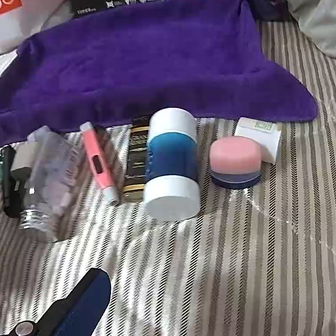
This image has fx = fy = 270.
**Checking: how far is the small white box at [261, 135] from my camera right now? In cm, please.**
~17.4 cm

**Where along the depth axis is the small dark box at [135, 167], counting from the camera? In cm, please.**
~20.5 cm

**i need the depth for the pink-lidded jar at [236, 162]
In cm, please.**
~16.8 cm

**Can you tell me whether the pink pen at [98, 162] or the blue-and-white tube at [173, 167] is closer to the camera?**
the blue-and-white tube

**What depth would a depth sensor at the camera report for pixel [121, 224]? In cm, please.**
~19.0 cm

